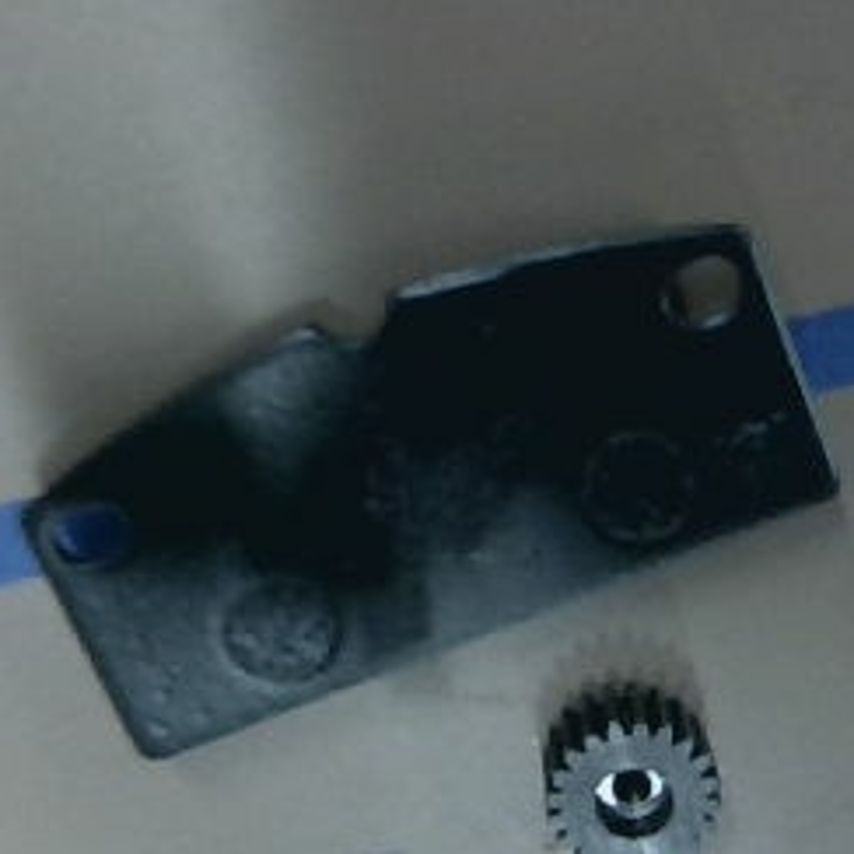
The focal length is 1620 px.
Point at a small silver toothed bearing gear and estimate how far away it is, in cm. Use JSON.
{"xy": [635, 789], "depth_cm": 20.1}
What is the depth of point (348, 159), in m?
0.185
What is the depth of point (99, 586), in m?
0.186
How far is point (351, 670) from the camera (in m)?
0.190
